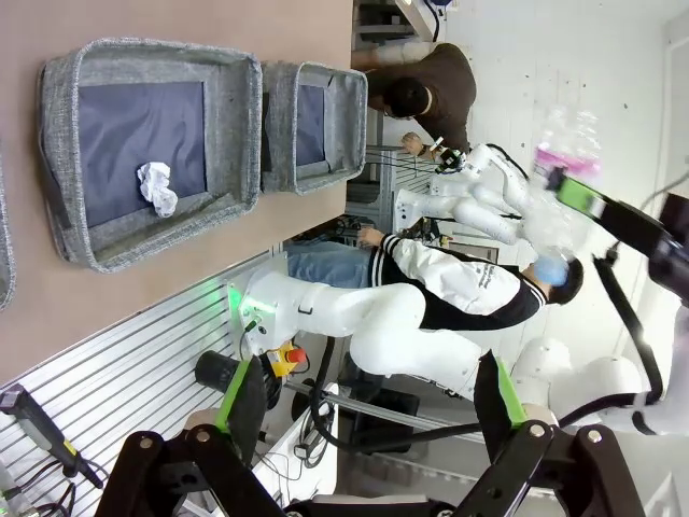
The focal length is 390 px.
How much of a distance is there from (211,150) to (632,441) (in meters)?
3.44

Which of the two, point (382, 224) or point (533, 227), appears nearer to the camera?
point (533, 227)

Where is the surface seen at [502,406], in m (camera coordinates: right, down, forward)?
(0.047, 0.043, 0.108)

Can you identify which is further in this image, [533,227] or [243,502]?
[533,227]

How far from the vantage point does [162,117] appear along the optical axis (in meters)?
0.43

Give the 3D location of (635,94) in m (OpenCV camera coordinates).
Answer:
(2.361, -1.399, 2.358)

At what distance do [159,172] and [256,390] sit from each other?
0.38 metres

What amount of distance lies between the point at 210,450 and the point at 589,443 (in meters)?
0.10

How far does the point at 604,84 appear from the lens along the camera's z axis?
8.059ft

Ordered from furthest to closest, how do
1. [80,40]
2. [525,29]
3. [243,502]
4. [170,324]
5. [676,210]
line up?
[525,29], [170,324], [80,40], [676,210], [243,502]

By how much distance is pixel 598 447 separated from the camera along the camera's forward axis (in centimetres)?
8.1

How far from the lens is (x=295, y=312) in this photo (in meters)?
0.85

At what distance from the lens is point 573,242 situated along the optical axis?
325 millimetres

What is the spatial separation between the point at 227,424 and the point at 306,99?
72.7 centimetres

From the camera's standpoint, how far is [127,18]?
339mm

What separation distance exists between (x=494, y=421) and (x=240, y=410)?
0.08 m

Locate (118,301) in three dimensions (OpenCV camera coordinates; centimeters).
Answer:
(-28.4, 4.5, 42.5)

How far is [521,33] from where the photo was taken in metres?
2.58

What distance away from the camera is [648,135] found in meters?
2.43

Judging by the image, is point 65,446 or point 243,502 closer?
point 243,502

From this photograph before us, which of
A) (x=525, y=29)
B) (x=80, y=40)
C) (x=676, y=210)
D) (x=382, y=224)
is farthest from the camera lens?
(x=525, y=29)

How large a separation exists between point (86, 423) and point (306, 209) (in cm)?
60.6

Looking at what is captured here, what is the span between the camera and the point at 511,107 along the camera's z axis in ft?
9.38
